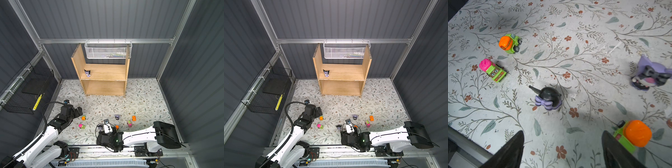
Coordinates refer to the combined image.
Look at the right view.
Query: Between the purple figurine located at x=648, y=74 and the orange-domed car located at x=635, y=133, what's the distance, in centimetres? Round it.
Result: 8
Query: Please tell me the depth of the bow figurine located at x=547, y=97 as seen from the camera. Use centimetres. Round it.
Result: 15
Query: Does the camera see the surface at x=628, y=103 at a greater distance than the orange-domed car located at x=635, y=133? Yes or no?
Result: yes
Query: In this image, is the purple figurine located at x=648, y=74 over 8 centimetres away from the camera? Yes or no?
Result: yes
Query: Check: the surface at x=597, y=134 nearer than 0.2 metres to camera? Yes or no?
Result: yes
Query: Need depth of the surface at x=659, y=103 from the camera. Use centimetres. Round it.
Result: 16
